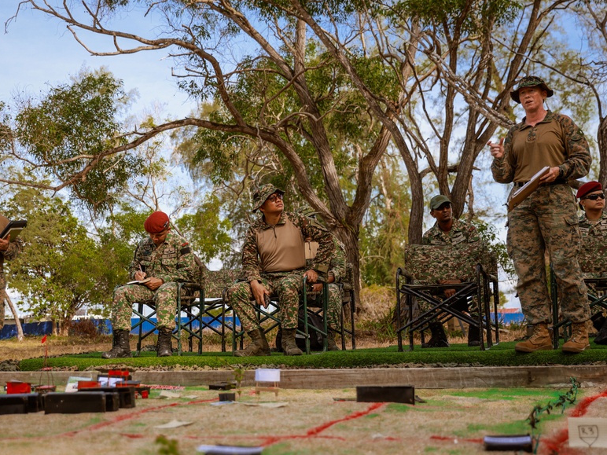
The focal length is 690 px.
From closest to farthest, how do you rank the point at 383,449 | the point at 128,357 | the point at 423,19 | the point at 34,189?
1. the point at 383,449
2. the point at 128,357
3. the point at 423,19
4. the point at 34,189

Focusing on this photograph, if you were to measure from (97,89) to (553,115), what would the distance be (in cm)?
1244

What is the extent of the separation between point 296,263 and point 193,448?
455 centimetres

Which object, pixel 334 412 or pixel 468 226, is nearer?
pixel 334 412

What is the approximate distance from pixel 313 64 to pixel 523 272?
456 inches

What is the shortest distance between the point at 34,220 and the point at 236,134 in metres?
14.6

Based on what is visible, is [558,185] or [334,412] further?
[558,185]

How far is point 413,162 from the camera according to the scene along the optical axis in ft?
46.2

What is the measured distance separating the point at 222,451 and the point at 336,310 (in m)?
5.22

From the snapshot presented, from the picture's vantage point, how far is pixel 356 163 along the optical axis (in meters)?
26.1

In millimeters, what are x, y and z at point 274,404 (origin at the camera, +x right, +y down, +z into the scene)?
(-174, 1040, 4032)

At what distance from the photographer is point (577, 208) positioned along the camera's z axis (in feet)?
17.7

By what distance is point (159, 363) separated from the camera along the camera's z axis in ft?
20.9

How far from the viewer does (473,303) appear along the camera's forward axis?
756cm

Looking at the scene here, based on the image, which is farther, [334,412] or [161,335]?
[161,335]

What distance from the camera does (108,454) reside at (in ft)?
7.90

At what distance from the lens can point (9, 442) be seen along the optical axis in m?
2.75

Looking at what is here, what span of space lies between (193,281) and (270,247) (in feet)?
3.75

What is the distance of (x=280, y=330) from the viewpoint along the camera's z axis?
23.4 ft

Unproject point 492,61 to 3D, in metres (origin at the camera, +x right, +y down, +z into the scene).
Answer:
(4.05, -3.56, 15.10)

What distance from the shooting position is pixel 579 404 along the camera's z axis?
13.1 feet

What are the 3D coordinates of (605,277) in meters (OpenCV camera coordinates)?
(2.95, 0.49, 6.89)

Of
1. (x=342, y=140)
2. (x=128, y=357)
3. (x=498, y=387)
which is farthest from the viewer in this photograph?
(x=342, y=140)
